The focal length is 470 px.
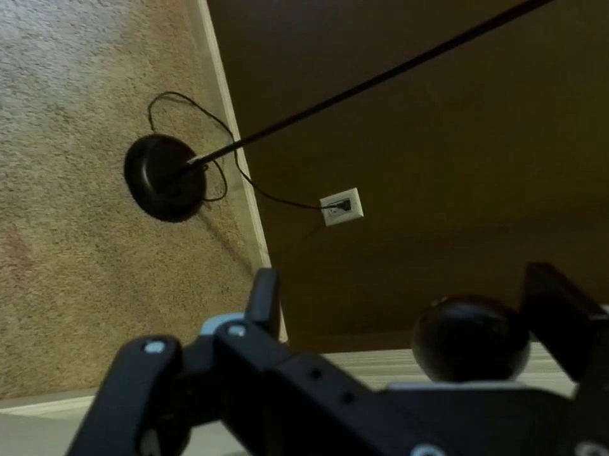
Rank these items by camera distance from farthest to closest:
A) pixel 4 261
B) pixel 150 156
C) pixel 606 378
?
1. pixel 150 156
2. pixel 4 261
3. pixel 606 378

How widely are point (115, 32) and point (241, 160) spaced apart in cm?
43.6

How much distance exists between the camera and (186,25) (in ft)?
4.330

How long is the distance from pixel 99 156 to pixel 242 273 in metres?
0.468

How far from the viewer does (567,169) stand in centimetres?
82.0

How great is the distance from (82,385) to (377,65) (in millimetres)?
904

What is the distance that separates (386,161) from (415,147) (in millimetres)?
77

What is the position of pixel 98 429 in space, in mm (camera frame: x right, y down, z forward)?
(-37, 37, 85)

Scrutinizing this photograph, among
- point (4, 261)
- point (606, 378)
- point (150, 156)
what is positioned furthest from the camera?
point (150, 156)

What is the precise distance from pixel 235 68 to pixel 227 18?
134 mm

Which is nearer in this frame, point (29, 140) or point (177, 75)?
point (29, 140)

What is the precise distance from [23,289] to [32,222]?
0.131m

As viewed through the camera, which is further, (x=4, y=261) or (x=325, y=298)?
(x=325, y=298)

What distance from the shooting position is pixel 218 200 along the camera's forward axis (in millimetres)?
1282

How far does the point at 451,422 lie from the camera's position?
0.282 feet

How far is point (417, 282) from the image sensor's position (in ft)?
3.431

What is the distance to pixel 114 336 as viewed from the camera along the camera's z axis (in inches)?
38.87

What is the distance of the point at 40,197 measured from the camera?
0.933 meters

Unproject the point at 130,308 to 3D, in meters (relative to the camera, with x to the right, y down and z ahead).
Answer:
(-0.381, 0.178, 1.028)

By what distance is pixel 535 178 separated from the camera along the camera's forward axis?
85.7 cm

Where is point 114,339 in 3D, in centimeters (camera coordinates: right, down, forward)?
(-39.9, 23.4, 98.7)

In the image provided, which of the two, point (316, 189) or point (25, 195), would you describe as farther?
point (316, 189)

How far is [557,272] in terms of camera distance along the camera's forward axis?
146mm
